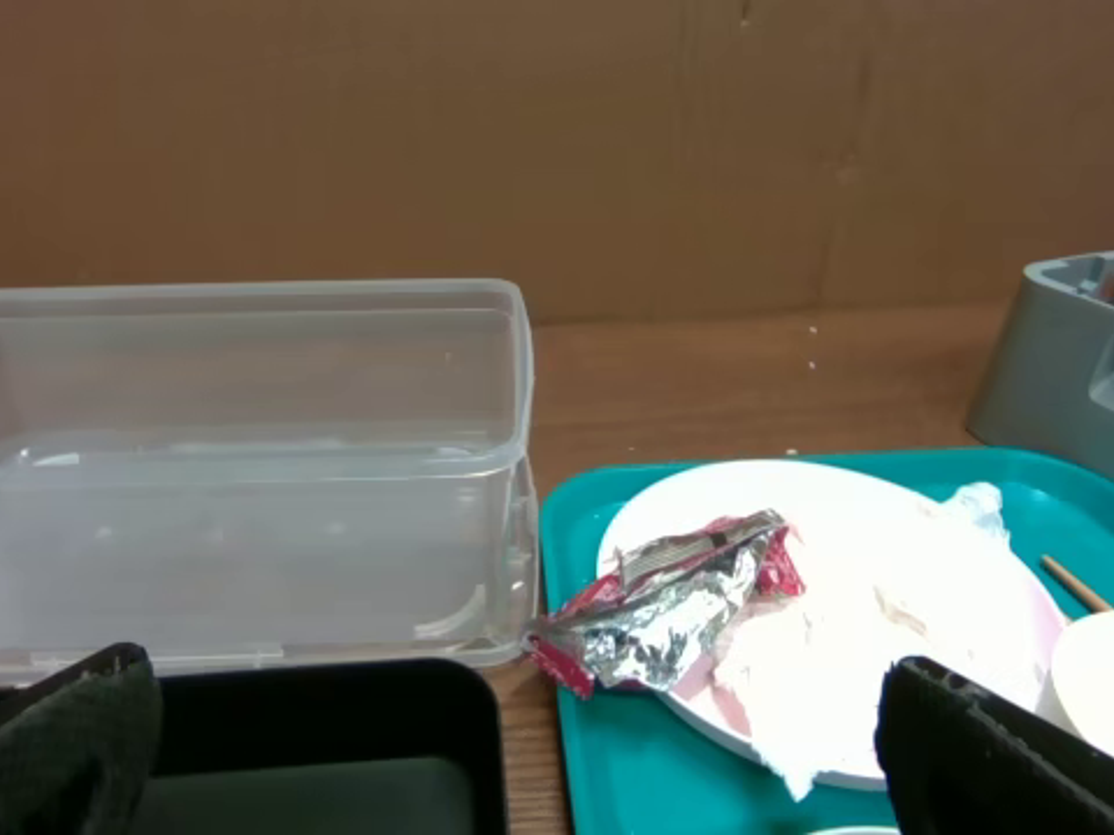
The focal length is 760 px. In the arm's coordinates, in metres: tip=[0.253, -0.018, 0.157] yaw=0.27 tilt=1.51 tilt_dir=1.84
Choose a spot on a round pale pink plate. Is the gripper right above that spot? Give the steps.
Round pale pink plate: at (827, 497)
Where the gripper would land: below the image
Gap right in the image ≈ 0.154 m
Gap up in the image ≈ 0.246 m
Image right, in the arm's axes = (cos(yaw), sin(yaw)) = (cos(0.27), sin(0.27)) = (0.964, 0.267)
Image up, in the arm's axes = (-sin(yaw), cos(yaw)) = (-0.267, 0.964)
Move = gap right × image right + gap up × image up = 0.154 × (0.964, 0.267) + 0.246 × (-0.267, 0.964) = (0.083, 0.278) m
Goal = tip + move = (0.253, -0.018) + (0.083, 0.278) = (0.336, 0.260) m
Distance to move = √(0.083² + 0.278²) = 0.290 m
Lined up (within 0.02 m)? 0.290 ≥ 0.02, so no
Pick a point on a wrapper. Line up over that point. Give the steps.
Wrapper: at (646, 618)
Where the gripper would land: below the image
Gap right in the image ≈ 0.045 m
Gap up in the image ≈ 0.136 m
Image right, in the arm's axes = (cos(yaw), sin(yaw)) = (cos(0.27), sin(0.27)) = (0.964, 0.267)
Image up, in the arm's axes = (-sin(yaw), cos(yaw)) = (-0.267, 0.964)
Move = gap right × image right + gap up × image up = 0.045 × (0.964, 0.267) + 0.136 × (-0.267, 0.964) = (0.007, 0.143) m
Goal = tip + move = (0.253, -0.018) + (0.007, 0.143) = (0.260, 0.125) m
Distance to move = √(0.007² + 0.143²) = 0.143 m
Lined up already (within 0.02 m)? 0.143 ≥ 0.02, so no
